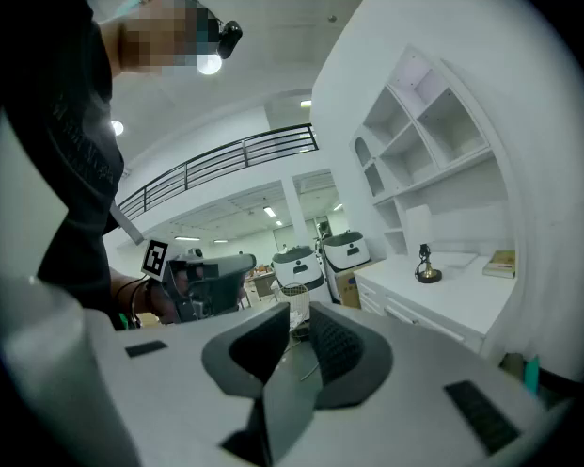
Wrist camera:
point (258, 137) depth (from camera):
2.85 meters
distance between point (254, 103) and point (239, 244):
4.45 meters
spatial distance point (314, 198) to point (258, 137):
2.23 meters
